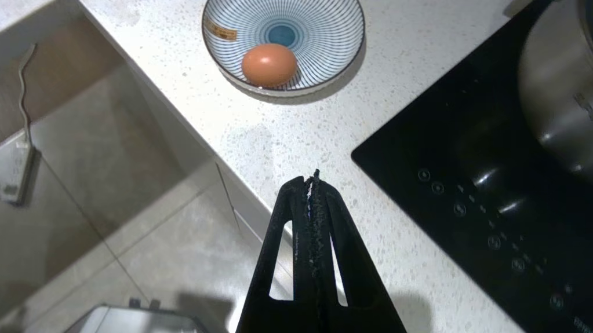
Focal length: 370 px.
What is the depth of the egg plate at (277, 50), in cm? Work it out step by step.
Real size ≈ 16.9 cm
Edges: (207, 50), (360, 50)
Apparent size = 360 - 207 = 153 px
Depth = focal length · real size / apparent size = 370 · 16.9 / 153 = 40.9 cm
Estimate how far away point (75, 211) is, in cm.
128.6
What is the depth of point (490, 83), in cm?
41.7
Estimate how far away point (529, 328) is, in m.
0.342
